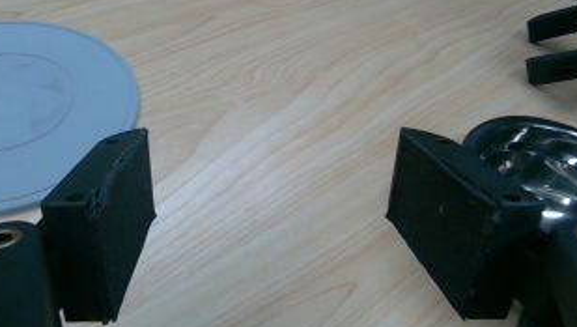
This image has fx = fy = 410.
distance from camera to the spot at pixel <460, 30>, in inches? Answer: 15.9 in
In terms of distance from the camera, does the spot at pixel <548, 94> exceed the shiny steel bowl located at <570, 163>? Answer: yep
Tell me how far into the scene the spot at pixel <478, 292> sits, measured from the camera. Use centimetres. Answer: 8.1 cm
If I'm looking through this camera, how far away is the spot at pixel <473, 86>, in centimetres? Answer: 34.9 cm
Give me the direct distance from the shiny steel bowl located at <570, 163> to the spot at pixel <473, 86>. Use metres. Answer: 0.123 m
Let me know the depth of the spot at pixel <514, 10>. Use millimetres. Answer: 455 mm
